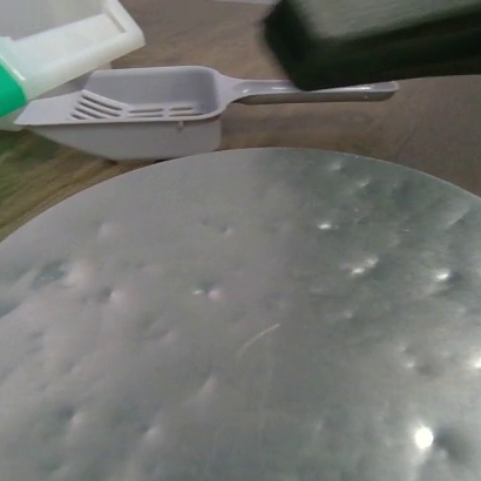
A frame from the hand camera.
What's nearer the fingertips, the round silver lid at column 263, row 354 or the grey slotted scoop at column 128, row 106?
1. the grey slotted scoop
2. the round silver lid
2

